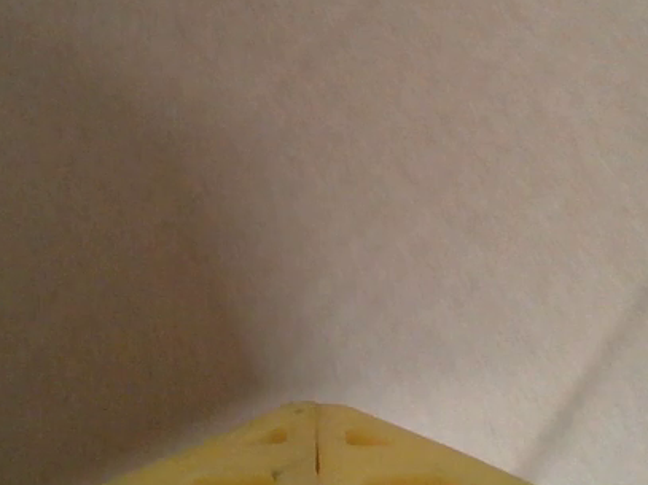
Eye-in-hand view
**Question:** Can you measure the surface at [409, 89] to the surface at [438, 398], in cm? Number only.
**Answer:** 6.1

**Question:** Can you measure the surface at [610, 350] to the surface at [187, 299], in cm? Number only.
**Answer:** 9.5

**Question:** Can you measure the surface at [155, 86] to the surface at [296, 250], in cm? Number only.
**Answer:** 3.7

